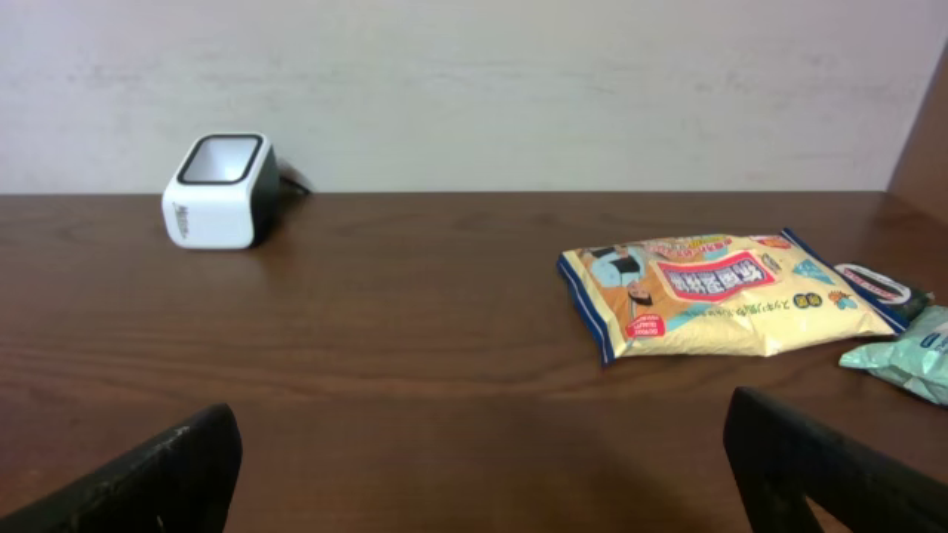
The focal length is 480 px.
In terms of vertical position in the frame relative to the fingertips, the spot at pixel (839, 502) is further down.
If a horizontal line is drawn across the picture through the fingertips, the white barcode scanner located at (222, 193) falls above it.
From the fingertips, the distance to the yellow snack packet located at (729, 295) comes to 13.1 inches.
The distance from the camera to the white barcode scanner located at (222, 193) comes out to 18.0 inches.
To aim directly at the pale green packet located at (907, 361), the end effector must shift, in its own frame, down.
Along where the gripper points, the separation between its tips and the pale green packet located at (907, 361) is 7.6 inches.
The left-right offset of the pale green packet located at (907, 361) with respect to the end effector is 11.4 inches right.
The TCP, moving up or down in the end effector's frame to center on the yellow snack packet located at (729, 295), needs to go 4.0 inches down.
